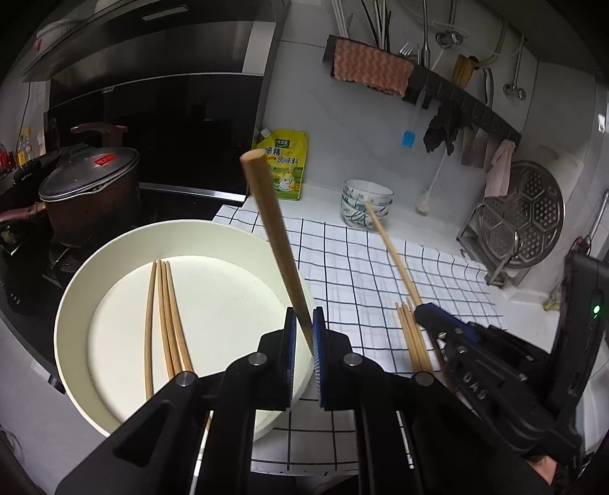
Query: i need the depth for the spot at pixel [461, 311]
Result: 38.8 centimeters
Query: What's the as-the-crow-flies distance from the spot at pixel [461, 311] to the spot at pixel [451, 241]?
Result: 32.5 centimeters
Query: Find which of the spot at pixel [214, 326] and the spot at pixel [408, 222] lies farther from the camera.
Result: the spot at pixel [408, 222]
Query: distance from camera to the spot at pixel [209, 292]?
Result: 28.1 centimeters
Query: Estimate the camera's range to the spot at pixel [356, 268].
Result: 42.1 centimeters
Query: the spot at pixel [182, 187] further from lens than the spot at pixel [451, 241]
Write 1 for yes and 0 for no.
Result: 0
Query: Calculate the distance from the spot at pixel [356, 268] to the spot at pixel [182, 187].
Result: 45.6 centimeters
